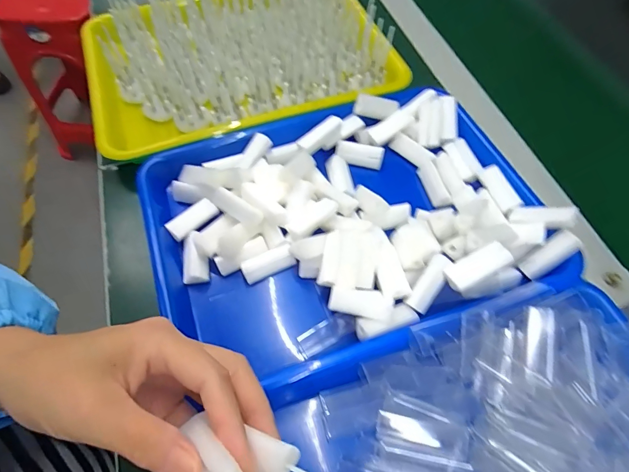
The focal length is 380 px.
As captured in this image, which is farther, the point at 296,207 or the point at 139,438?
the point at 296,207

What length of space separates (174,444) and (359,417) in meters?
0.138

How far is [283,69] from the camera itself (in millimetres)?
432

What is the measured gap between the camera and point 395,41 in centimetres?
40.2

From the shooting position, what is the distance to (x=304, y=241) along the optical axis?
12.05 inches

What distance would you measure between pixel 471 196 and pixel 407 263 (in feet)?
0.333

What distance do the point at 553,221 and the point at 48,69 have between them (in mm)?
1501

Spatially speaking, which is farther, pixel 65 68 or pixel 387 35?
pixel 65 68

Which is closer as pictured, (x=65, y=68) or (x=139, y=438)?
(x=139, y=438)

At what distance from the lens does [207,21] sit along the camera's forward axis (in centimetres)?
46.3

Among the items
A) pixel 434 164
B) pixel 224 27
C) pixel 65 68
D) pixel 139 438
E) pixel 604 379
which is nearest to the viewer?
pixel 139 438

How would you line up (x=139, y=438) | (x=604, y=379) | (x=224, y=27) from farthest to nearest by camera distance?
(x=224, y=27)
(x=604, y=379)
(x=139, y=438)

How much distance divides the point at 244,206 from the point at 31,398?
0.200 meters

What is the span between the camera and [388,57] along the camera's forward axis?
16.38 inches

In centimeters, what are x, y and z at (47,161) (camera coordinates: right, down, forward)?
(-88.7, -24.2, 122.9)

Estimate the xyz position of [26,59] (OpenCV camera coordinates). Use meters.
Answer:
(-0.771, -0.469, 1.011)

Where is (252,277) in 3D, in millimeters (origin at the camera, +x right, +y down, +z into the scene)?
(-53, 35, 313)

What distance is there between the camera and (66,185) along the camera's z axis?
1.258 metres

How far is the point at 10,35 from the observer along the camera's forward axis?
945mm

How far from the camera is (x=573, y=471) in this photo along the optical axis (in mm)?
219

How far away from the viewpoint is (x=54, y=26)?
944 mm

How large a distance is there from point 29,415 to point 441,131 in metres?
0.394

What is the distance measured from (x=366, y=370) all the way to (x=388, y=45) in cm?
33.2
